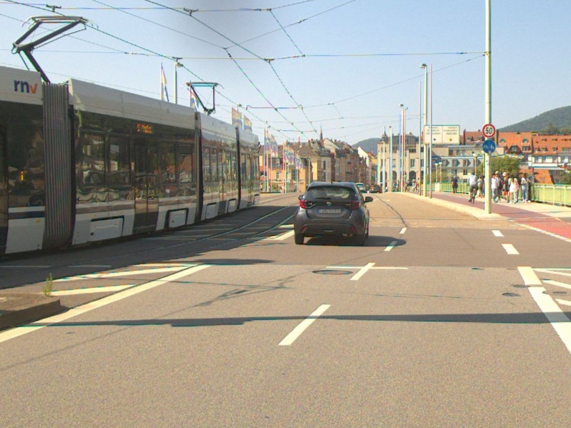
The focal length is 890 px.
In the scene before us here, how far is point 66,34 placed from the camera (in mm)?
20850

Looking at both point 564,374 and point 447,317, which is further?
point 447,317

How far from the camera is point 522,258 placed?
1802 centimetres

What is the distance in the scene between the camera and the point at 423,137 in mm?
73802

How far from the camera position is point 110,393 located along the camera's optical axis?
6733 mm

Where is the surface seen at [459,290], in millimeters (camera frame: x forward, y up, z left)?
(12849, -1067, -2544)

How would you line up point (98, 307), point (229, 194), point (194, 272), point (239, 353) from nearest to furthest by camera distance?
point (239, 353), point (98, 307), point (194, 272), point (229, 194)

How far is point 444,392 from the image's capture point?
650 cm

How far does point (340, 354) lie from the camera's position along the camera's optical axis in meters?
7.93

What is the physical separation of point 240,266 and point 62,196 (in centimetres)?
531

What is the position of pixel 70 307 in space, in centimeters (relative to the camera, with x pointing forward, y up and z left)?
(1099, -106, 255)

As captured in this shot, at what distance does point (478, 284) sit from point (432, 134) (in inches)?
2417

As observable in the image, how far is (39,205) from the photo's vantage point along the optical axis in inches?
725

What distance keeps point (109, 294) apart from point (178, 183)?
14083 mm

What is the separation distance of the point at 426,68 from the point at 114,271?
203 feet

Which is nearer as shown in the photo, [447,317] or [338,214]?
[447,317]

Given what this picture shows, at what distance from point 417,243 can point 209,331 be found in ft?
43.5

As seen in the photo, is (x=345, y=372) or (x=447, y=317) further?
(x=447, y=317)

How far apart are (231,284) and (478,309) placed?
13.2 ft

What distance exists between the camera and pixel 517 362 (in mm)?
7522

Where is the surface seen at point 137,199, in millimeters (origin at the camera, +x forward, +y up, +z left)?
(23131, 353, 3751)

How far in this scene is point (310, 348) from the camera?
823 cm

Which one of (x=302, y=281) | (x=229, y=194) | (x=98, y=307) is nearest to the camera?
(x=98, y=307)
